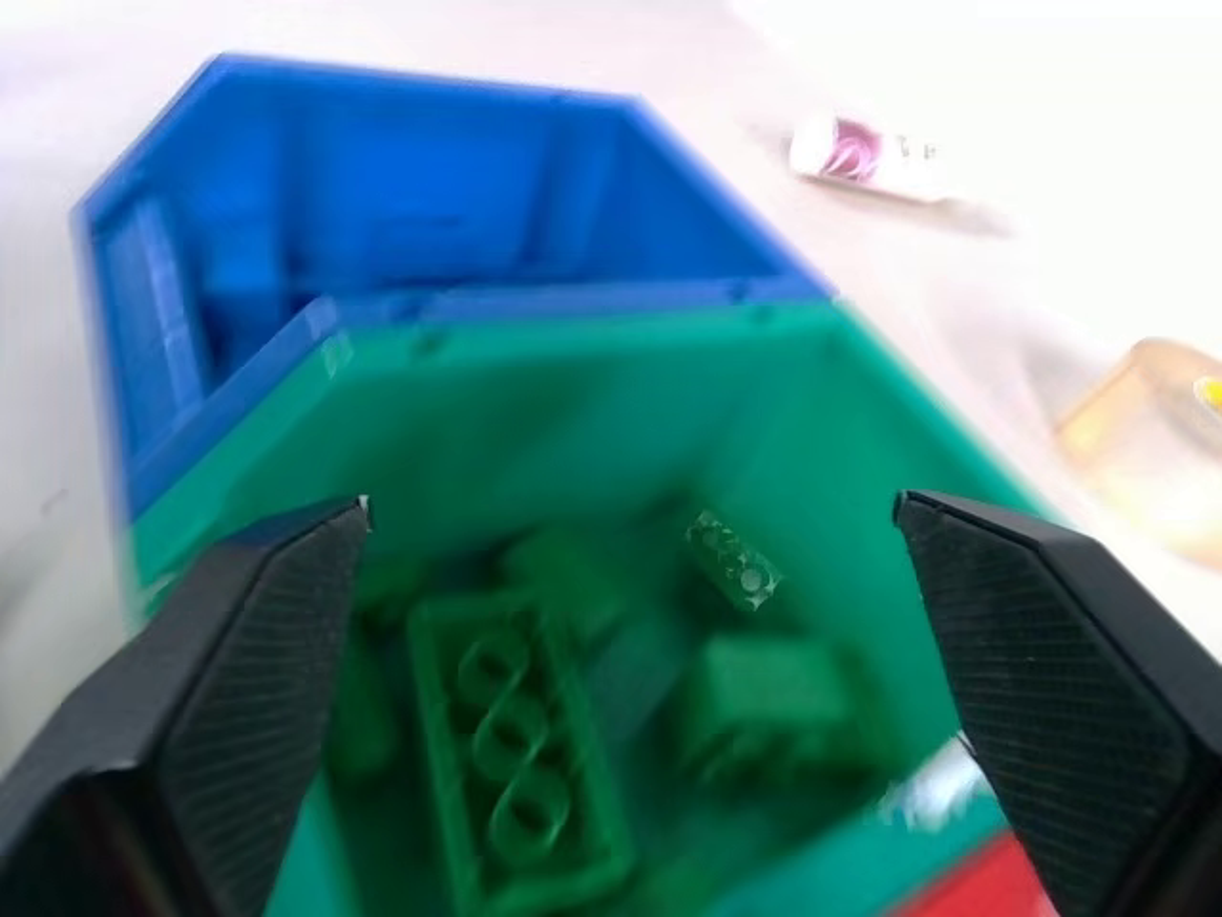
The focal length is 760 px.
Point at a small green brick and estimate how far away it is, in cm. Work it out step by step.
Pixel: (734, 554)
Edges: (688, 527), (770, 599)
Size in the image = √((770 − 688)² + (599 − 527)²) = 109 px
Real size ≈ 3.2 cm
Distance from the camera = focal length × real size / size in the image = 760 × 3.2 / 109 = 22.3 cm
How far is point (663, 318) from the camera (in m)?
0.178
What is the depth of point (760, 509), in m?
0.227
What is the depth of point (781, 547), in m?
0.222
